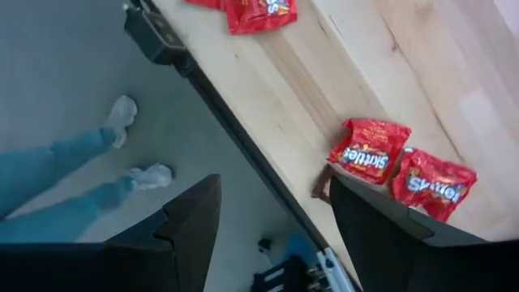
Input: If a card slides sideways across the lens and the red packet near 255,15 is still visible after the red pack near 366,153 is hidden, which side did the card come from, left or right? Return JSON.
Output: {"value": "right"}
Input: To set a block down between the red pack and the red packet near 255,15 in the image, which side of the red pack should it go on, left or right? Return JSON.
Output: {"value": "left"}
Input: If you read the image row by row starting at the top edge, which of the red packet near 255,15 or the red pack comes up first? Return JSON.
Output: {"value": "the red packet"}
